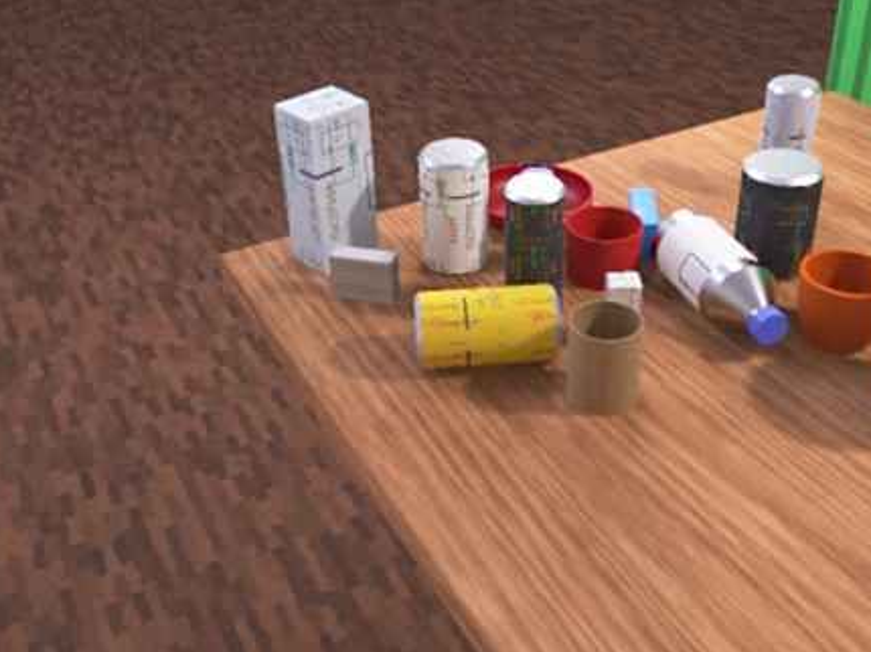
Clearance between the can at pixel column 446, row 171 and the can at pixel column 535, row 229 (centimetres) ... 7
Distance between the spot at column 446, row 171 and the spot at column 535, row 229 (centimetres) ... 12
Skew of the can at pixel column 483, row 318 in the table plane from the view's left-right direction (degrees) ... 3
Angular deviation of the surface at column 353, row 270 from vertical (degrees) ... 1
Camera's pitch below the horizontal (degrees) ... 34
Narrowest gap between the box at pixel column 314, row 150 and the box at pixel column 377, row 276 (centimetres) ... 3
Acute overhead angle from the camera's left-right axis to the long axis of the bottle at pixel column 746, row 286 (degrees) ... 74
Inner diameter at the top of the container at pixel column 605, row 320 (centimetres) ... 6
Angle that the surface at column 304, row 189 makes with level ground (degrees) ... 90
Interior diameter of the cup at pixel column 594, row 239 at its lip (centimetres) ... 7
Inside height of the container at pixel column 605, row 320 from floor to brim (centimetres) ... 7
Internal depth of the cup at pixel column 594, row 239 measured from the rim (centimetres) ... 5
